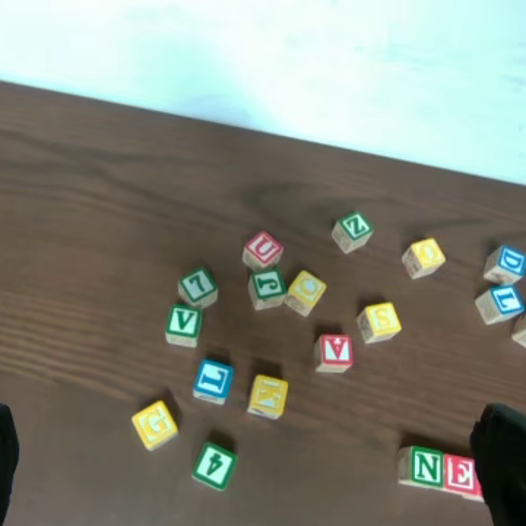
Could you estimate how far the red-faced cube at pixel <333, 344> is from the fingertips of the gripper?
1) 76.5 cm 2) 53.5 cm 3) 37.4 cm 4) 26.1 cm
3) 37.4 cm
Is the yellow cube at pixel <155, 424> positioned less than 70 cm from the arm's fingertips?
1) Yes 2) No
1) Yes
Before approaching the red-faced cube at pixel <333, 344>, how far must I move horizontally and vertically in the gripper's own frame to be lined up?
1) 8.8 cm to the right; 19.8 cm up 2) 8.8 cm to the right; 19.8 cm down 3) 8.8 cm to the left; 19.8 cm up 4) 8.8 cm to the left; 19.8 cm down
2) 8.8 cm to the right; 19.8 cm down
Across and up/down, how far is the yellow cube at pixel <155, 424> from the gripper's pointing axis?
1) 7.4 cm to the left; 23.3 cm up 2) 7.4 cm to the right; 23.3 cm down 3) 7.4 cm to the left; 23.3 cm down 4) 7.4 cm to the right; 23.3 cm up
3) 7.4 cm to the left; 23.3 cm down
